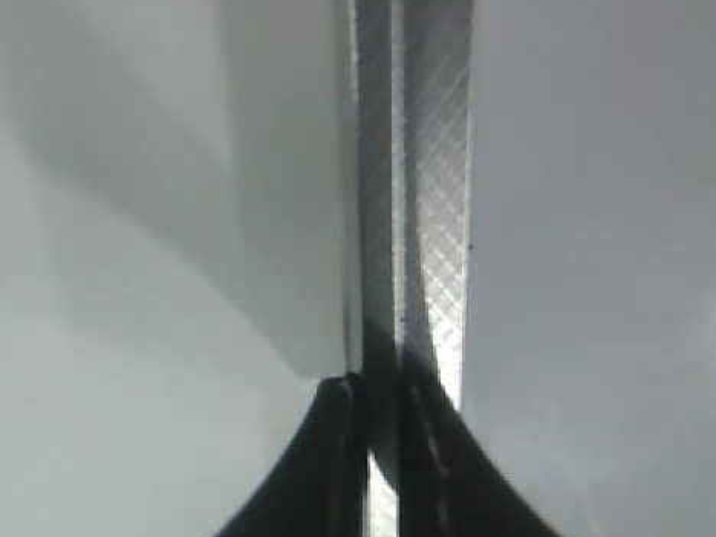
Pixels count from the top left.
How distant is the surface at (138, 225) from the surface at (473, 421)? A rough figure will do. Reply in plain English. -> ~7 cm
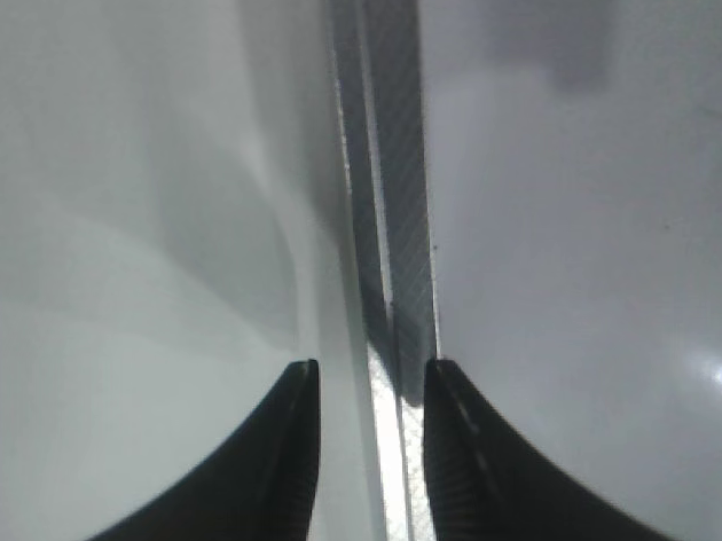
How distant is the surface at (196, 258) from the surface at (242, 449)? A rough figure will do. Reply in plain English. -> ~6 cm
